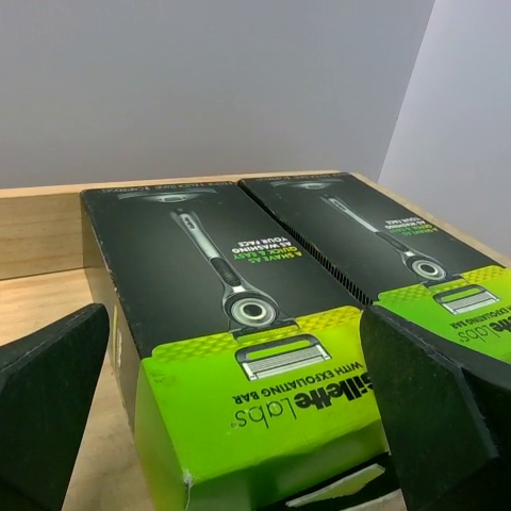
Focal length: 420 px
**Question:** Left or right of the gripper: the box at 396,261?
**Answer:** Right

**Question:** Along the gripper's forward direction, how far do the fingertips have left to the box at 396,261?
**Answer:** 5.4 cm

